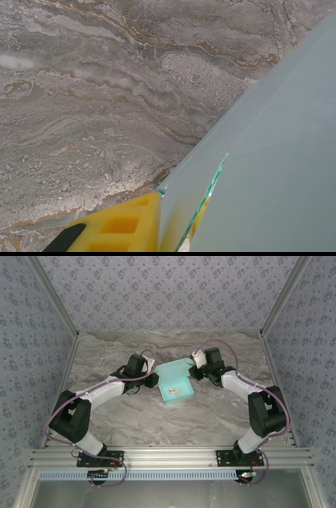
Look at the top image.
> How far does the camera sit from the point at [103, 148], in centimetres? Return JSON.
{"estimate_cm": 18.4}
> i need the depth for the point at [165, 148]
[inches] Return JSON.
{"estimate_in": 7.8}
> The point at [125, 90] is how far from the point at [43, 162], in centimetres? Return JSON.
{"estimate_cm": 9.5}
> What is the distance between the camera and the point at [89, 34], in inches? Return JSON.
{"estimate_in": 8.1}
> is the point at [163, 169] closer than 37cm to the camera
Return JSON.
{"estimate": true}
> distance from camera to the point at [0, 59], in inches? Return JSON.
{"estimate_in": 7.0}
